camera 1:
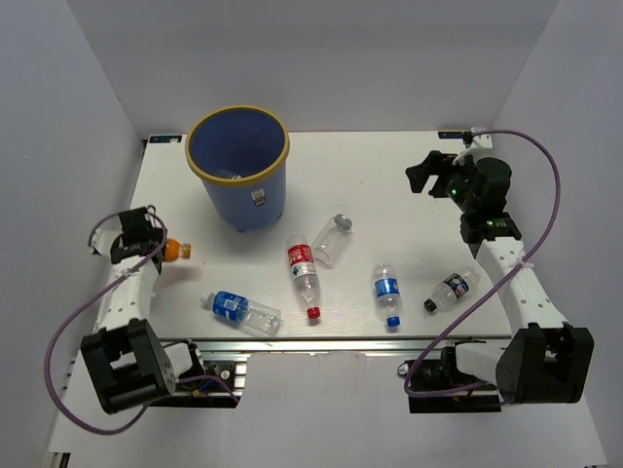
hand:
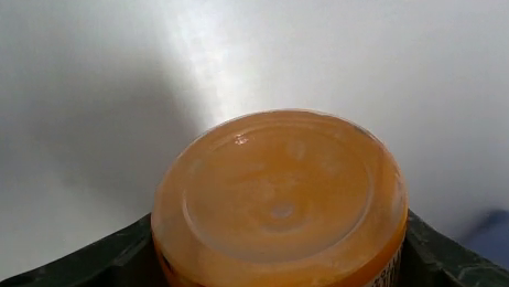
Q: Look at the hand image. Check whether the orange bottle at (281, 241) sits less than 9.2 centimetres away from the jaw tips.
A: yep
